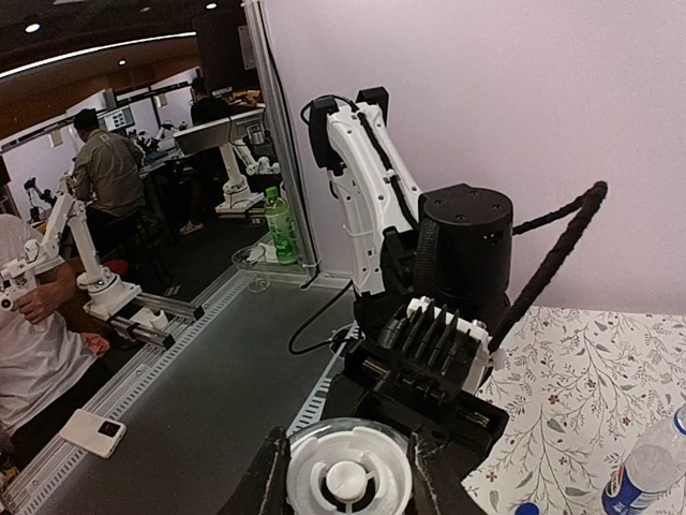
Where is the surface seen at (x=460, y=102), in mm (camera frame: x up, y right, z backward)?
(268, 204, -583)

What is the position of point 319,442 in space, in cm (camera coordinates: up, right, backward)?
(-4.5, -0.6, -8.1)

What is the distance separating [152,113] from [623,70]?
374.1cm

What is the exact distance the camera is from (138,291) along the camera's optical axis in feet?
3.057

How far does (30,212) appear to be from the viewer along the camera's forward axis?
2.097m

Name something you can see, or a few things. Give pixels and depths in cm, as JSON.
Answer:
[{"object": "white cap", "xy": [348, 470], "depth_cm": 7.4}]

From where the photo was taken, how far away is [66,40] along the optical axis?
3.059m

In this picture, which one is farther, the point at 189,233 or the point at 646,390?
the point at 189,233

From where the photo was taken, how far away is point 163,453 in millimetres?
495

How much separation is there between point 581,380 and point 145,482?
28.26 inches

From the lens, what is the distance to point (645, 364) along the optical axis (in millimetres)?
461

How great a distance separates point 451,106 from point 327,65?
249mm

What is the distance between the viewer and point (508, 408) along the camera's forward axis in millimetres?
480

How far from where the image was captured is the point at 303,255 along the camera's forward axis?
888 millimetres

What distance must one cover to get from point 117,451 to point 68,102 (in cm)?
469.4

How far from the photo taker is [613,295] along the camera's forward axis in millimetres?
628

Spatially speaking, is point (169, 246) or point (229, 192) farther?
point (169, 246)
